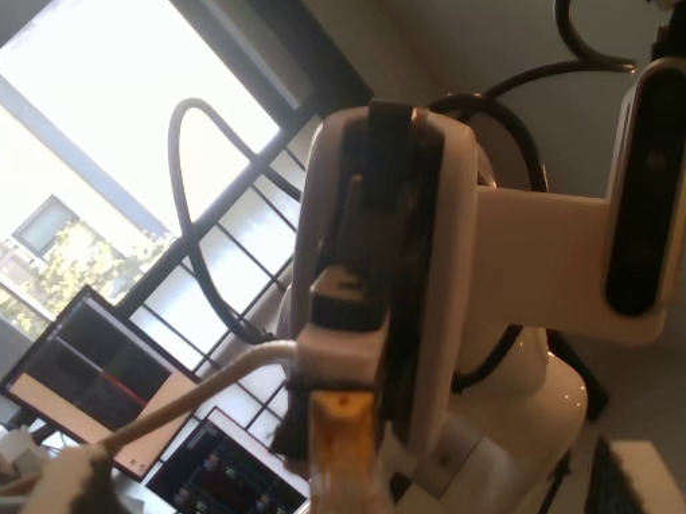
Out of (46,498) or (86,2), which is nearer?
(46,498)

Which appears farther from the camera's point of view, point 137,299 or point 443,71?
point 443,71

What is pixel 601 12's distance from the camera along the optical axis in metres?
1.861

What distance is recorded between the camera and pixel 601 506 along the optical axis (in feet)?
0.399

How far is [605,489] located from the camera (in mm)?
120

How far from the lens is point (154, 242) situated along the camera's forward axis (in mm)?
2773

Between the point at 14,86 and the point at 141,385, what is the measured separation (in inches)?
45.00

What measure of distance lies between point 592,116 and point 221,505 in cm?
153.1

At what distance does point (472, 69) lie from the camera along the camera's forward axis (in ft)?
8.534

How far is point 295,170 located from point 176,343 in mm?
683

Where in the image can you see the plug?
(340, 444)

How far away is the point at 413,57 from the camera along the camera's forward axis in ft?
9.094

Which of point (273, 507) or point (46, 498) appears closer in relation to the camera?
point (46, 498)

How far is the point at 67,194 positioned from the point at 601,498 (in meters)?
2.725

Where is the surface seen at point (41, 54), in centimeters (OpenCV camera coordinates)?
(-93.3, -62.7, 258.9)

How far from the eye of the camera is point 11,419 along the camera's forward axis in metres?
1.942

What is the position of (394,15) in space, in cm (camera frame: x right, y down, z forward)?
(17.0, -79.0, 267.5)

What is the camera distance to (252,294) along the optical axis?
2.772 metres
